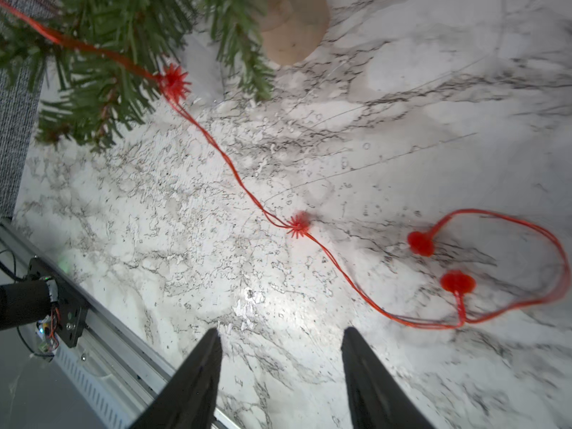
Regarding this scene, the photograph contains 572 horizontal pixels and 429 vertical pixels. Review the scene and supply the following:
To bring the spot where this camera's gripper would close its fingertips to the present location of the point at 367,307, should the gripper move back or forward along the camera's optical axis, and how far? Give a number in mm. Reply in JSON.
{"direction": "forward", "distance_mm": 103}

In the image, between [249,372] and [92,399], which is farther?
[92,399]

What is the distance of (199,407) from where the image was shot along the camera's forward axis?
77mm

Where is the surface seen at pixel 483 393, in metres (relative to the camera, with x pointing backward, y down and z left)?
(-0.165, 0.110, -0.131)

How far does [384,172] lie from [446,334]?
12.1 cm

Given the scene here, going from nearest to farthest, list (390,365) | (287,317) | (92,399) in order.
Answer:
(390,365) → (287,317) → (92,399)

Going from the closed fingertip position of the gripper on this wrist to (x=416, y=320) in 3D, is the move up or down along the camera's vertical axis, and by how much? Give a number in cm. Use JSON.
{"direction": "down", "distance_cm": 2.6}

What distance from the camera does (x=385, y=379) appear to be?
0.070 meters

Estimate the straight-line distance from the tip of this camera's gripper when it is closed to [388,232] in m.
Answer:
0.137

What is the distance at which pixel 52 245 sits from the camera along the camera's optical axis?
1.415 feet

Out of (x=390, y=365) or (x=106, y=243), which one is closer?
(x=390, y=365)

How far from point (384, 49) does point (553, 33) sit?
0.108 metres

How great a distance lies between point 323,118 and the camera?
0.229m

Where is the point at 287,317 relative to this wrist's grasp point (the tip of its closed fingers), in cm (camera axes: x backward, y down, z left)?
(-13.2, 4.2, -0.2)

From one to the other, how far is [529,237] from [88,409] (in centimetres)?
54.2

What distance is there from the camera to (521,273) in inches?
6.37

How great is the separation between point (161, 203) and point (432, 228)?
0.310 meters

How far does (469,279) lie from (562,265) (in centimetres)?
4.9

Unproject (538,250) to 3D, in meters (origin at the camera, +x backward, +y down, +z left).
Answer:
(-0.159, 0.022, -0.163)

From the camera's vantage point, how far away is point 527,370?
0.157m

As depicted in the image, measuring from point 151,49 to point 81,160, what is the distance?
41.5cm

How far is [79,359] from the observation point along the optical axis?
1.202 ft

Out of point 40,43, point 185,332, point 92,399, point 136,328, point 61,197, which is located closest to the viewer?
point 40,43

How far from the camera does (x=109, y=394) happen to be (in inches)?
12.94

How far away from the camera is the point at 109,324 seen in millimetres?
345

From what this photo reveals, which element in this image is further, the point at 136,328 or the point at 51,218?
the point at 51,218

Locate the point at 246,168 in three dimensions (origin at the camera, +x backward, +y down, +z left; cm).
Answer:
(-26.4, -4.8, 4.5)
